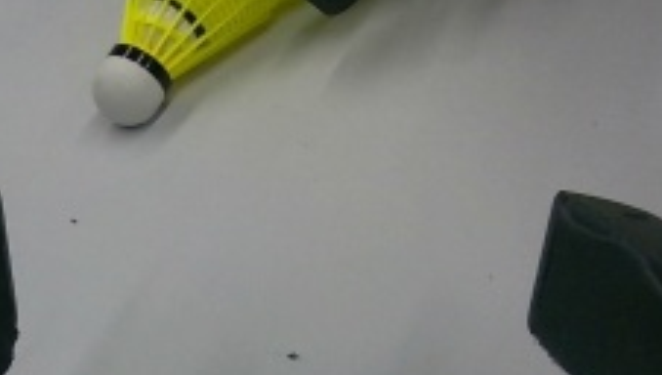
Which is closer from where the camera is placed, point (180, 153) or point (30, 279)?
point (30, 279)

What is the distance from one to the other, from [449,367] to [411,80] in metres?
0.122

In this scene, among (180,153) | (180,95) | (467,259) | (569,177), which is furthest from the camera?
(180,95)

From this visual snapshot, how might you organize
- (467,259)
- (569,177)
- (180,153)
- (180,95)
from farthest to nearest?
(180,95), (180,153), (569,177), (467,259)

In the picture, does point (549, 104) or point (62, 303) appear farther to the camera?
point (549, 104)

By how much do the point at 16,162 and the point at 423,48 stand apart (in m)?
0.167

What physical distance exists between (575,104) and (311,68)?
97 mm

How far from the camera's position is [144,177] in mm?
225

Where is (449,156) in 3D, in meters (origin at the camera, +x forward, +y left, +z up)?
(0.221, -0.038, 0.010)

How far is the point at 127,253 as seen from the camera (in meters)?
0.200

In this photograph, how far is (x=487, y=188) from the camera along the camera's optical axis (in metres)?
0.209

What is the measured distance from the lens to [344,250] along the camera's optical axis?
19.5 centimetres

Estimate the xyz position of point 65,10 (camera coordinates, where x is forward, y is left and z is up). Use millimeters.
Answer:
(320, 137, 92)

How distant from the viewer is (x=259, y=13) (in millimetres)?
270

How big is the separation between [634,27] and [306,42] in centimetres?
12.4

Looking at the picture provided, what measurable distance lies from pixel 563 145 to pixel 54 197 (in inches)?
6.91

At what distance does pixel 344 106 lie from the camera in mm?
244

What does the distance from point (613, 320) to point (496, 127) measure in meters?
0.151

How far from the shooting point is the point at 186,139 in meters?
0.239

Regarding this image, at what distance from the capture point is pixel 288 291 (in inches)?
7.29

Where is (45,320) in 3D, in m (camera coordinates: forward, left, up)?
(0.182, 0.088, -0.041)

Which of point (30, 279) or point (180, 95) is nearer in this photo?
point (30, 279)

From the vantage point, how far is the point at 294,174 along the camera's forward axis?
0.723 feet
